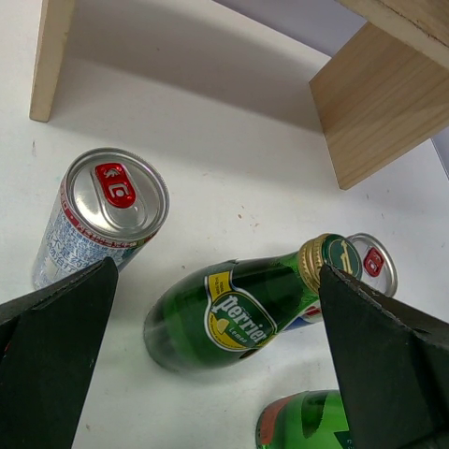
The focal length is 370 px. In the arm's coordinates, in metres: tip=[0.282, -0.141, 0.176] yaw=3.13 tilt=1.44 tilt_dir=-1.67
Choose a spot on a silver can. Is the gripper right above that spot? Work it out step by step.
Silver can: pixel (107, 221)
Spot straight below the gripper: (106, 345)
Error right in the image ≈ -0.040 m
Error up in the image ≈ 0.027 m
Image right, in the arm's axes = (cos(yaw), sin(yaw)) = (cos(3.13), sin(3.13)) = (-1.000, 0.012)
Image up, in the arm's axes = (-sin(yaw), cos(yaw)) = (-0.012, -1.000)
Move = error right × image right + error up × image up = -0.040 × (-1.000, 0.012) + 0.027 × (-0.012, -1.000) = (0.040, -0.027) m
New position = tip + move = (0.282, -0.141) + (0.040, -0.027) = (0.322, -0.168) m
Length of the move = √(0.040² + (-0.027)²) = 0.048 m
Lined up (within 0.02 m)? 0.048 ≥ 0.02, so no
